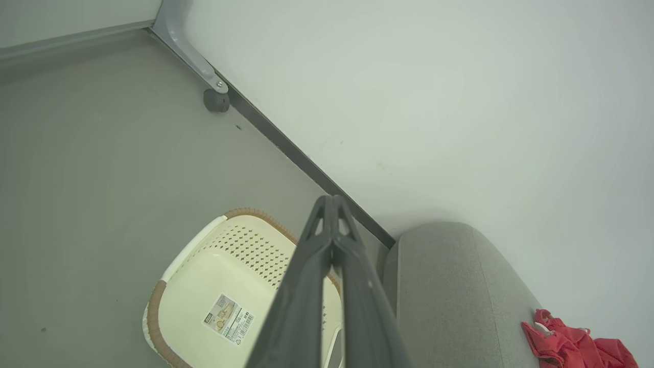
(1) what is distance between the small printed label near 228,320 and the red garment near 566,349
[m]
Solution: 0.678
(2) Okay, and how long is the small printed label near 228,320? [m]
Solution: 0.084
